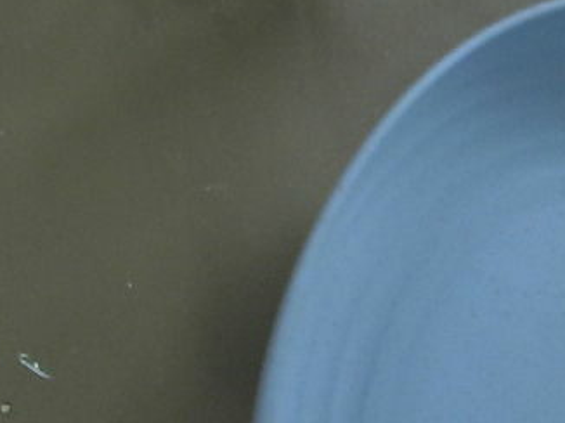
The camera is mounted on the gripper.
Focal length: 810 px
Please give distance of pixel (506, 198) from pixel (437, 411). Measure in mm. 56mm
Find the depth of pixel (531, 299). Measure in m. 0.21m
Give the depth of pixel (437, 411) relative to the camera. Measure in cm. 20cm
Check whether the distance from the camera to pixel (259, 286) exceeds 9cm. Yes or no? yes
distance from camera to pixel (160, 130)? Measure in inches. 8in
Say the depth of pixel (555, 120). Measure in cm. 21cm
